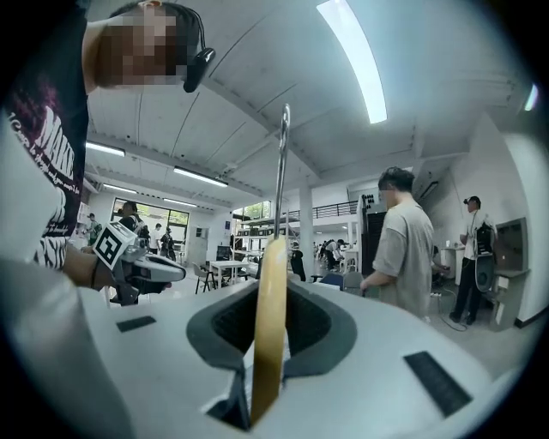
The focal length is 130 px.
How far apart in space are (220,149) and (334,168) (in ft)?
7.63

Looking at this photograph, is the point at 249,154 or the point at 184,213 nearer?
the point at 249,154

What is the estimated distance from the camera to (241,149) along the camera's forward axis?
6.956ft

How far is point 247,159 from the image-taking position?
2398 millimetres

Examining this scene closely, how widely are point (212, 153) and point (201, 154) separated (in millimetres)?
245

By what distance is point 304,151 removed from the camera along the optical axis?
212.5 cm

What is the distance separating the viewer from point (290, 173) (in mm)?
2917

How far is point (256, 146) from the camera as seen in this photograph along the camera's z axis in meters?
2.01

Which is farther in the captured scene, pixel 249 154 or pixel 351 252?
pixel 351 252

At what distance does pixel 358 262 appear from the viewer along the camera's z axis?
3409 mm

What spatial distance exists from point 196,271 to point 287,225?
6.952ft

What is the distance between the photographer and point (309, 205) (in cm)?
289.2

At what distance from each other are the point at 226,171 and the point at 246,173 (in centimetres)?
47.1

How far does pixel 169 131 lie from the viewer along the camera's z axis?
150.2 centimetres

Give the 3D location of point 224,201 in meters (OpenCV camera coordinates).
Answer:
(-1.986, -0.655, 4.923)

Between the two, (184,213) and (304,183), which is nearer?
(304,183)

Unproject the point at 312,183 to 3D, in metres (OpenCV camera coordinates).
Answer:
(0.887, -0.783, 2.896)
